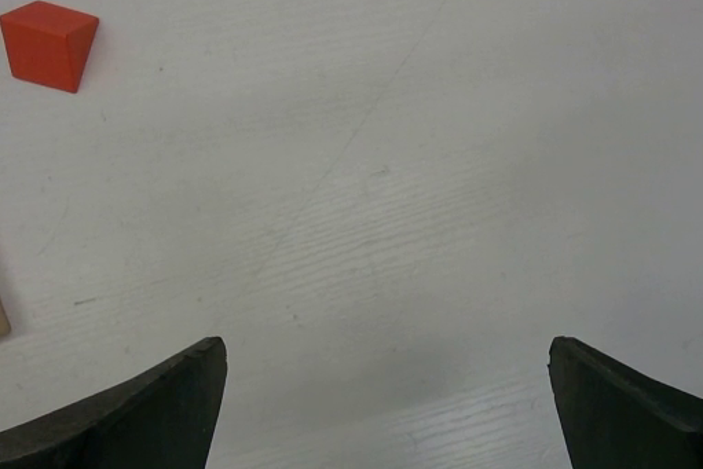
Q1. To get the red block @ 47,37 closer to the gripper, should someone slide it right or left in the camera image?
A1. right

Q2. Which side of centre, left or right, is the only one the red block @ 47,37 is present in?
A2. left

